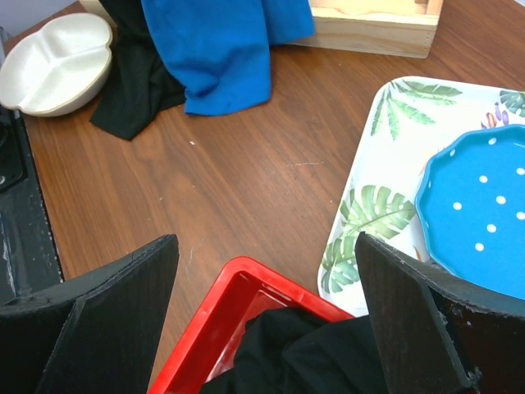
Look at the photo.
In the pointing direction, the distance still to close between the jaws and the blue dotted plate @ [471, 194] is 13.5 cm.
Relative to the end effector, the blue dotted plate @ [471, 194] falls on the right.
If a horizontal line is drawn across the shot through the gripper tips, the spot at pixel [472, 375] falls below it.
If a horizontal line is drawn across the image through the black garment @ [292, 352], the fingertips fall above it.
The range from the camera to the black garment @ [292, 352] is 26.2 cm.
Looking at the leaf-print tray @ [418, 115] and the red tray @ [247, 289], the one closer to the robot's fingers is the red tray.
